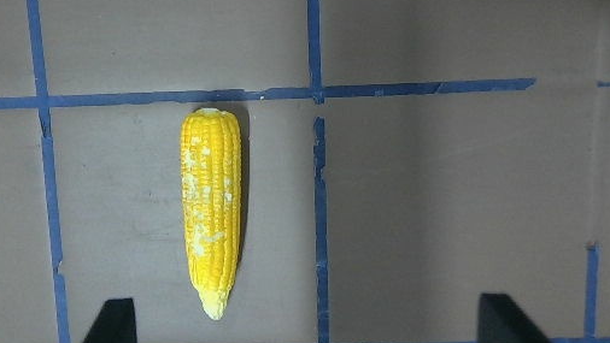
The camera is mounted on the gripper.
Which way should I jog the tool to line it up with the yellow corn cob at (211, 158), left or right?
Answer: Left
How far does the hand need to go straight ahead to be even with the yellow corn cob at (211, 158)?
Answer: 0.279 metres
